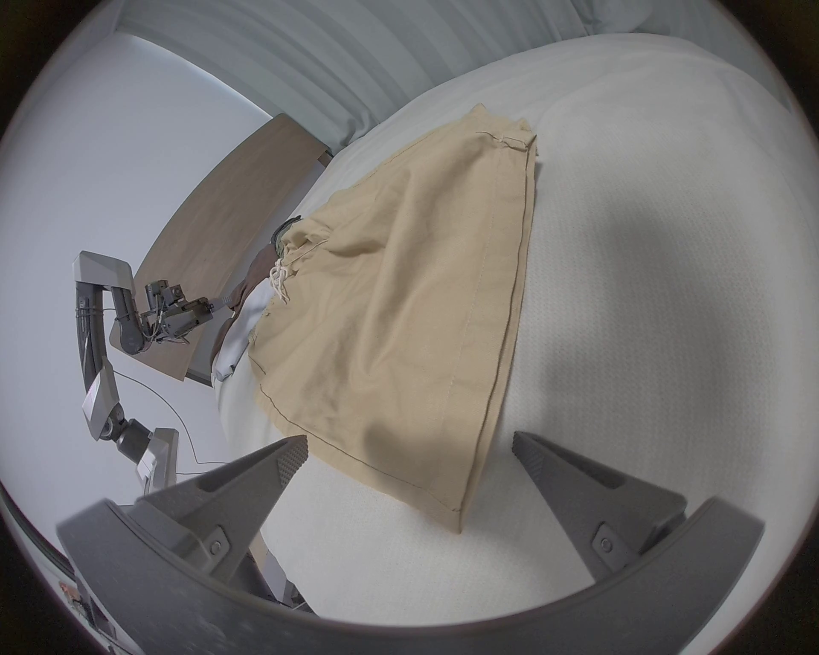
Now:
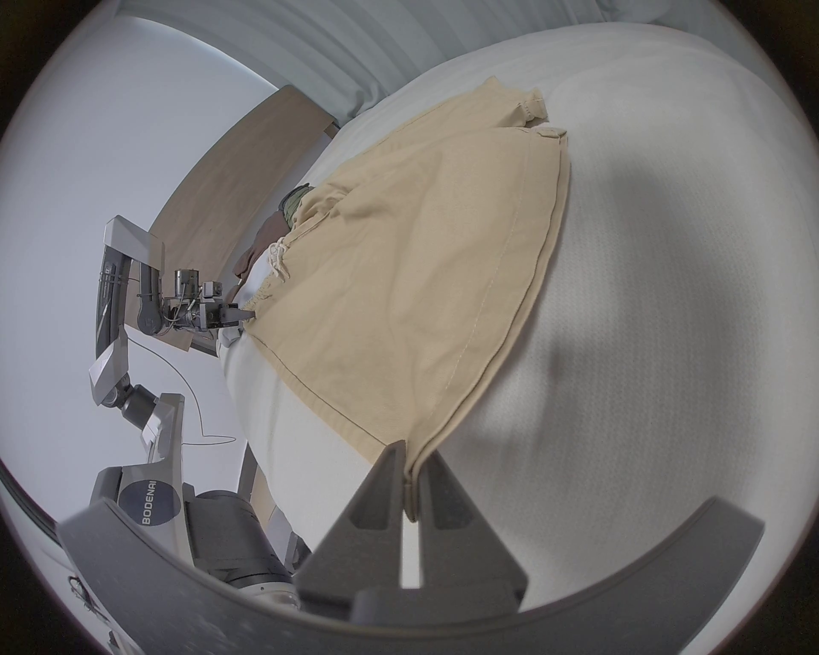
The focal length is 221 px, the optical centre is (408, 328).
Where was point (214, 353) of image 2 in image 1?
[209, 383]
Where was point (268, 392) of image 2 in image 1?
[258, 441]
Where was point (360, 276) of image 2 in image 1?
[341, 337]
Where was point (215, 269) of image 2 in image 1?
[210, 299]
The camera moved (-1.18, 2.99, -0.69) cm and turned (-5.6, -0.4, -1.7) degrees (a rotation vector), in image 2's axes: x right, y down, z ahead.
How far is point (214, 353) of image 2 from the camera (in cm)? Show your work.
In image 1: (209, 383)
Lens distortion: too large to triangulate
Depth by eye: about 78.6 cm
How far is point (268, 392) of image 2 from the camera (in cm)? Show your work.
In image 1: (258, 441)
Lens distortion: too large to triangulate
Depth by eye: about 23.3 cm
